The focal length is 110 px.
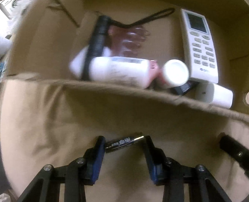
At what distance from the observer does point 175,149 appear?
109 mm

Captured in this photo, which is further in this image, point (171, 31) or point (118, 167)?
point (171, 31)

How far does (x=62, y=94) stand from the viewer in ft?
0.395

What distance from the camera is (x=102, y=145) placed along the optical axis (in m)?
0.100

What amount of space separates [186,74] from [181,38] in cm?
7.8

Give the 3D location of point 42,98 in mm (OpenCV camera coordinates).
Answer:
(-105, -4, 120)

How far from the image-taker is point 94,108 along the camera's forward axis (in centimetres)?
11.8

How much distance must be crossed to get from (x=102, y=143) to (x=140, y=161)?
4.4 cm

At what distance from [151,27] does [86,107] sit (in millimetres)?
131

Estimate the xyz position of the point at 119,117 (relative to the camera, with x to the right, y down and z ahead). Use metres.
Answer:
(-0.006, 0.017, 0.117)

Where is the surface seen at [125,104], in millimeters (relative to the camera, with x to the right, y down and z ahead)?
(1, 4, 117)

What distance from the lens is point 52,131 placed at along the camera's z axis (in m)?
0.114

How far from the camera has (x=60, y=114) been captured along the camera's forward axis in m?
0.118

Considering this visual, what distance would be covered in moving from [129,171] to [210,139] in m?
0.108

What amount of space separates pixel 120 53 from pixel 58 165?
15.1cm

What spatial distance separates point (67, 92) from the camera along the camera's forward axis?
0.121 meters

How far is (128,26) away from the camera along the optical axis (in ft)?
0.416

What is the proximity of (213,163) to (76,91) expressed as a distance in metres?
0.196

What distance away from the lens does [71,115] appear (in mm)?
118

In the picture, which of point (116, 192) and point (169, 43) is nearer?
point (116, 192)

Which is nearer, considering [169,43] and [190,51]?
[190,51]
